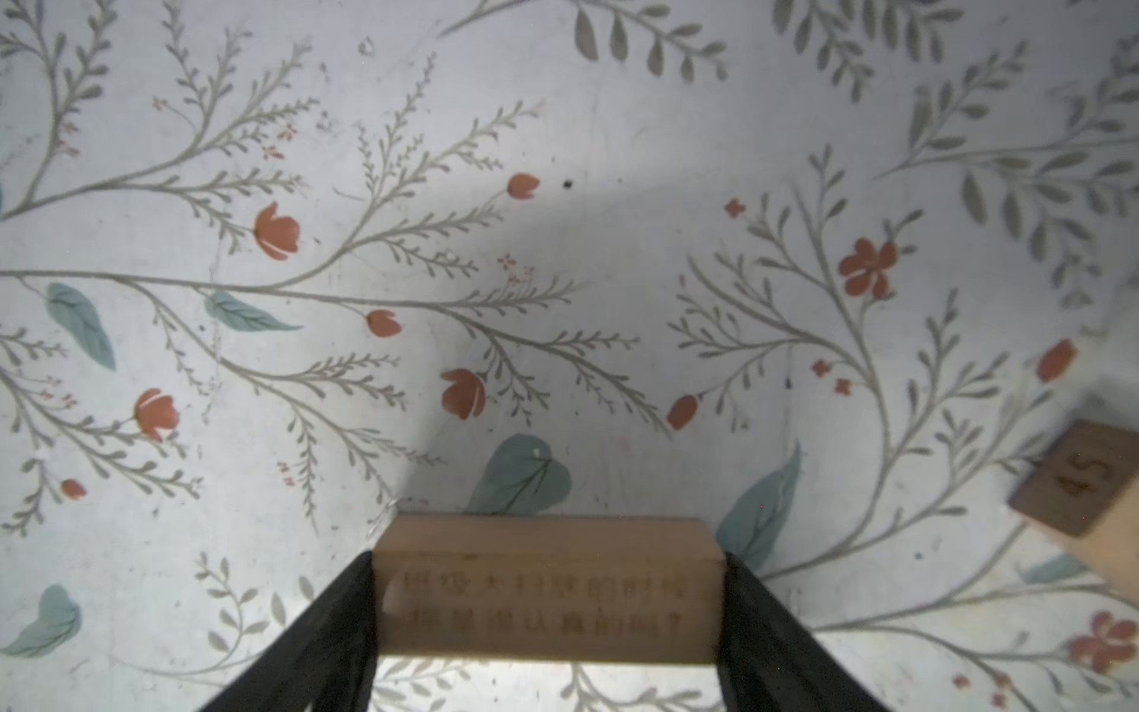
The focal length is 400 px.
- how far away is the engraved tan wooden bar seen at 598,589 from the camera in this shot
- It's about 8.4 centimetres away.
